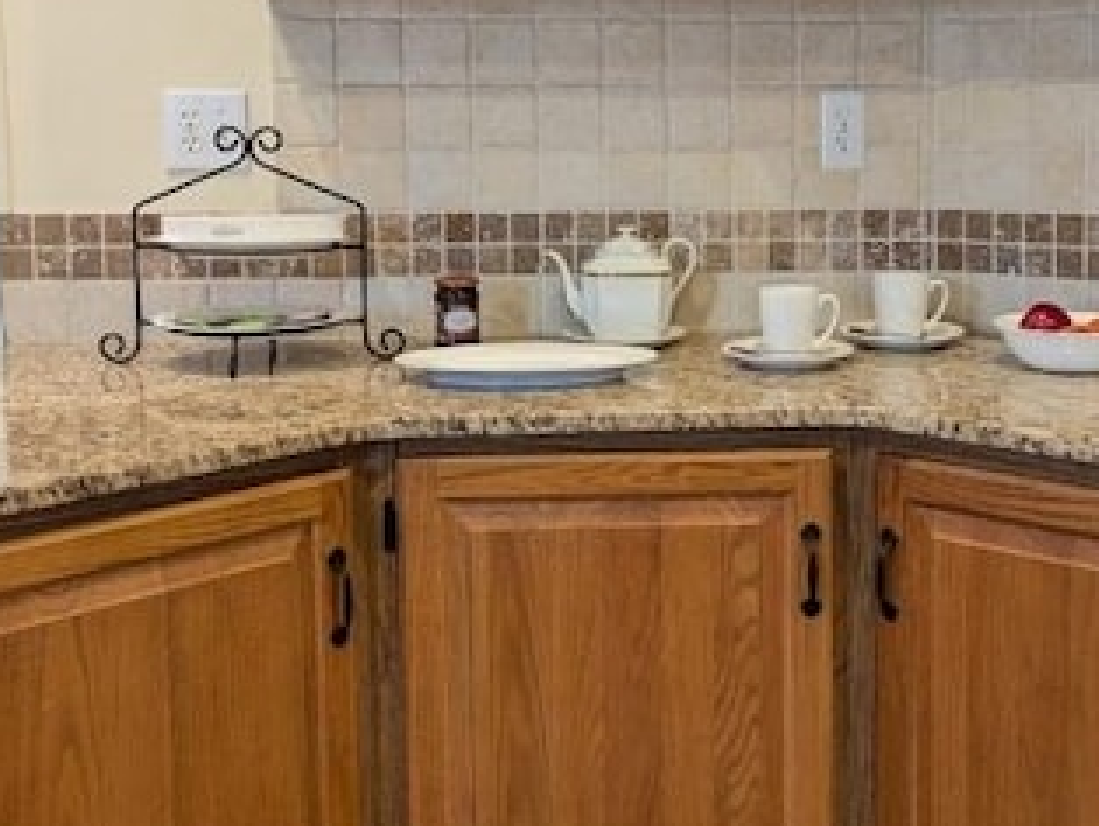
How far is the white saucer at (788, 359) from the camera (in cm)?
206.4
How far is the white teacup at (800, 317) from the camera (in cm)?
206.6
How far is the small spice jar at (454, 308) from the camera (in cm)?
221.5
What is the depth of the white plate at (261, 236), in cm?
208.4
